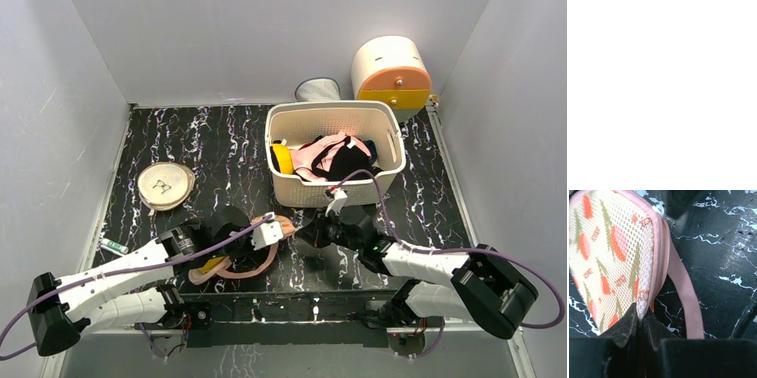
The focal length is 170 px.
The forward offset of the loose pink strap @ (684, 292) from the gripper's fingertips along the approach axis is 2.2 inches.
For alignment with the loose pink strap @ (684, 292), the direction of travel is right.
